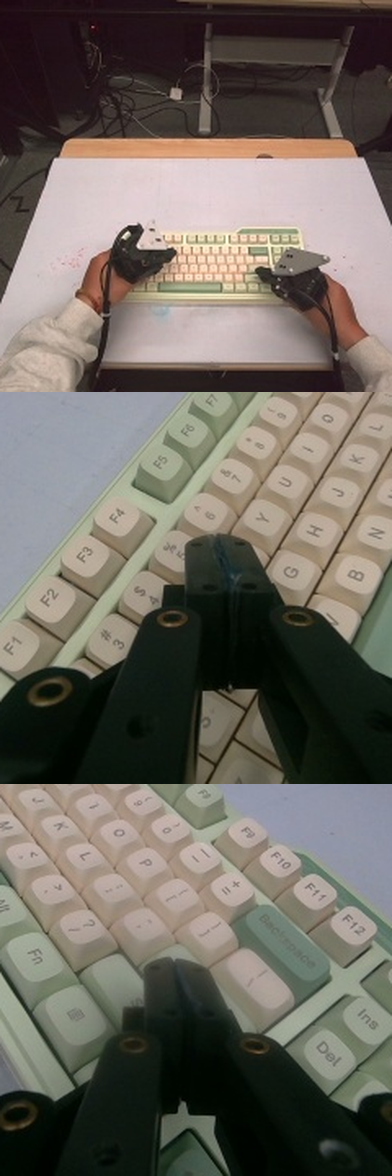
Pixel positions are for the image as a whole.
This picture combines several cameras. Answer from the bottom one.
Estimate the true distance between the spot at x=270, y=1069 and the long cream key at x=252, y=984.
~55 mm
Estimate the true distance between the spot at x=150, y=842 and the spot at x=260, y=850.
~46 mm
Estimate the true distance between the spot at x=389, y=943 and the spot at x=129, y=984.
~107 mm
Estimate the true distance between the spot at x=10, y=998 and the spot at x=383, y=956.
~136 mm
